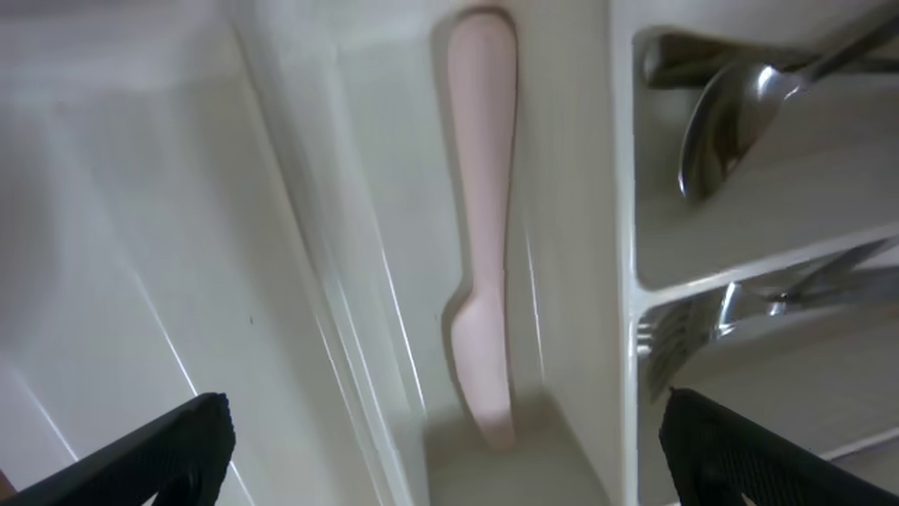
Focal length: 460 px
**Is the pink knife at 478,211 on the left or right of the gripper as seen in the photo? Use a full sentence.**
Relative to my fingers, the pink knife at 478,211 is on my right.

**Estimate the vertical offset, in the tool frame, from the end-effector axis to the pink knife at 478,211. Measure in cm. Use a full sentence.**
Measured in the wrist cam image, the pink knife at 478,211's vertical distance from the end effector's aim line is 1.4 cm up.

**remaining gripper advance to the pink knife at 478,211 (cm)? Use a full sentence.**
Counting only the direction the gripper points, the pink knife at 478,211 is ahead of the jaw tips by 8.4 cm.

